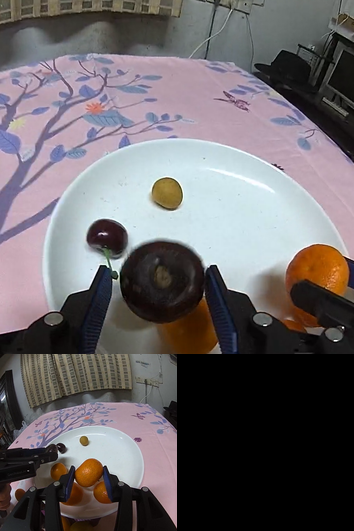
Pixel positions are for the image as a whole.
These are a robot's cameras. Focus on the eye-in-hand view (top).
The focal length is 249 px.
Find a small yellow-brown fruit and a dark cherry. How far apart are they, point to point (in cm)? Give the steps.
Small yellow-brown fruit: at (167, 192), depth ~ 21.0 cm
Dark cherry: at (107, 239), depth ~ 16.7 cm
Difference in the image plane ~ 5.5 cm
Depth difference = 21.0 - 16.7 = 4.3 cm
Straight-line distance = sqrt(difference in the image plane**2 + depth difference**2) = sqrt(5.5**2 + 4.3**2) = 7.0 cm
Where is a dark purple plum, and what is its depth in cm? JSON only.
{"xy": [162, 283], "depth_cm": 11.2}
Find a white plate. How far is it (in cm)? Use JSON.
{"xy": [242, 204], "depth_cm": 24.1}
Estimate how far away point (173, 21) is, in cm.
80.5
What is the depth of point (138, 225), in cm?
20.6
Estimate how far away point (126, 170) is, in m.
0.226
